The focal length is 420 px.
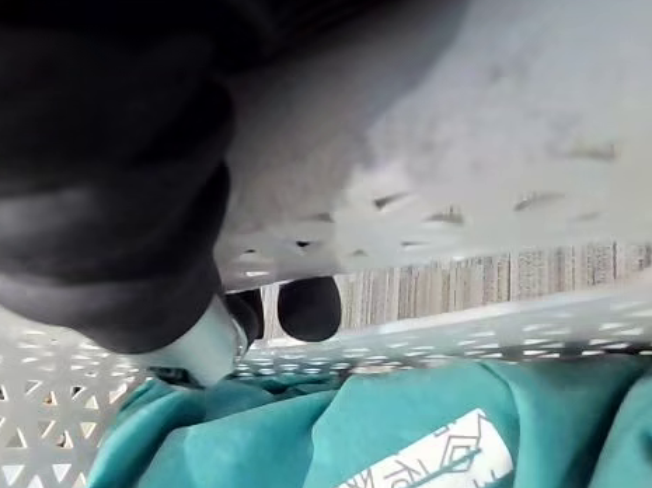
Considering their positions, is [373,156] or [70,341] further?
[70,341]

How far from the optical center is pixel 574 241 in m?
0.081

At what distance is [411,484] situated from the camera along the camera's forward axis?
0.502 ft

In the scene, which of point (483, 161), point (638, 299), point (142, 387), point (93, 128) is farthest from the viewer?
point (142, 387)

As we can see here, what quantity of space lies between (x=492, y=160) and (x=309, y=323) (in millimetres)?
75

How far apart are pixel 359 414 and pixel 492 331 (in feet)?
0.188

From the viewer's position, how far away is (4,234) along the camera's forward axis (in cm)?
5.1

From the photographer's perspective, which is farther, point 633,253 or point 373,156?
point 633,253

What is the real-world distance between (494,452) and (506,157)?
125 millimetres

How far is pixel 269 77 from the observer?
0.060 m

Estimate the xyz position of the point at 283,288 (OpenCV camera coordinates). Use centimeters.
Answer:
(-1.3, 1.3, 12.4)

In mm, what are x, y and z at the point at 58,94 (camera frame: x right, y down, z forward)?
(-27, -15, 41)

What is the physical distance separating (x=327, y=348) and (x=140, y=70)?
13.1 cm

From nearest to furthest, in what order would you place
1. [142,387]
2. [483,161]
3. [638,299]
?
[483,161] → [638,299] → [142,387]

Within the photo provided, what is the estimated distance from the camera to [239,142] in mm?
66

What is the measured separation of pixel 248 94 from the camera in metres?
0.062

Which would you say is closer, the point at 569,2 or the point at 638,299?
the point at 569,2

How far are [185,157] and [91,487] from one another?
0.159 metres

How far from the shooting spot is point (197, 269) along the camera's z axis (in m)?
0.074

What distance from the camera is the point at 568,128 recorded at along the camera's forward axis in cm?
5.9

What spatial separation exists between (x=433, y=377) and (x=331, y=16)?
13.7cm

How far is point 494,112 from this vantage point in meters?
0.060

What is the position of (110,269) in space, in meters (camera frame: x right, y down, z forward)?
(-0.033, 0.004, 0.061)
